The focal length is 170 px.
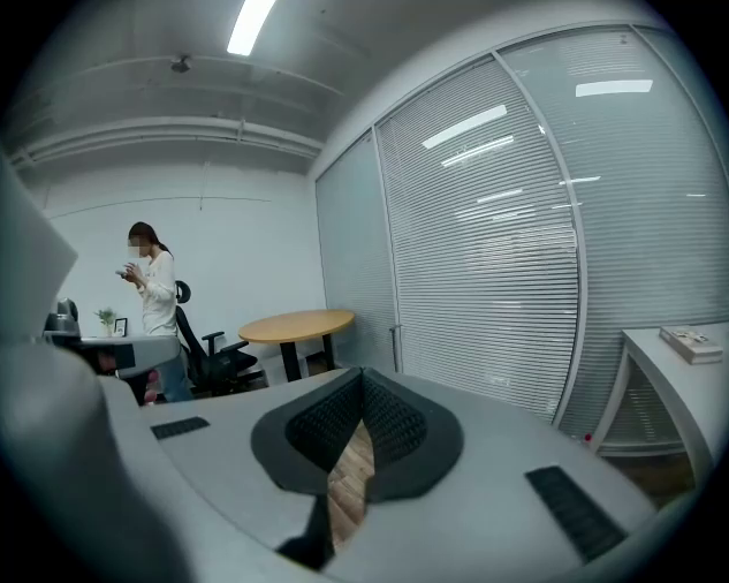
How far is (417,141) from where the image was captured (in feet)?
2.578

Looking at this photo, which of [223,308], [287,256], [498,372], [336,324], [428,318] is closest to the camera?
[498,372]

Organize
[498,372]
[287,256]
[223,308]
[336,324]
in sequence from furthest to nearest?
1. [287,256]
2. [223,308]
3. [336,324]
4. [498,372]

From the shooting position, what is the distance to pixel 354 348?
158.0 cm

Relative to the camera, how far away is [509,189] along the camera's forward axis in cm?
53.3

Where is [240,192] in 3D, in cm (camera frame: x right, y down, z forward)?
(-126.5, -99.1, 140.5)

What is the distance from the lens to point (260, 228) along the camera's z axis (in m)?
1.540

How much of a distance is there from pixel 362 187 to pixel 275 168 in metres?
1.222

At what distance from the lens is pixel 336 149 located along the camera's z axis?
131.5cm

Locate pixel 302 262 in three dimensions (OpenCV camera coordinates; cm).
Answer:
(-65.3, -30.7, 175.9)

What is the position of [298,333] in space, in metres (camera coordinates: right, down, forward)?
(-0.382, 0.245, 0.968)

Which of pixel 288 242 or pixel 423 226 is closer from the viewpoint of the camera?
pixel 423 226

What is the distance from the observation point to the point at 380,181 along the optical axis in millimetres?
1033

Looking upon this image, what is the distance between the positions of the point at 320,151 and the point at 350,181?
2.411 ft

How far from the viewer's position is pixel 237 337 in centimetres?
141.7

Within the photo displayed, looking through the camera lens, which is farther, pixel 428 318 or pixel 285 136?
pixel 285 136

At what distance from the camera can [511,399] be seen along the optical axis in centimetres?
62.5

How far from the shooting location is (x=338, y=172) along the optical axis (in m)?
1.378

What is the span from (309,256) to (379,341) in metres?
1.144

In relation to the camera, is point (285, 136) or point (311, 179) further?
point (311, 179)

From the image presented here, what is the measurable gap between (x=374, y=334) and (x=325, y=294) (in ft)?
2.503

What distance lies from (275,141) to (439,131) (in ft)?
5.103

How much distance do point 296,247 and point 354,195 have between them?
83.5 centimetres
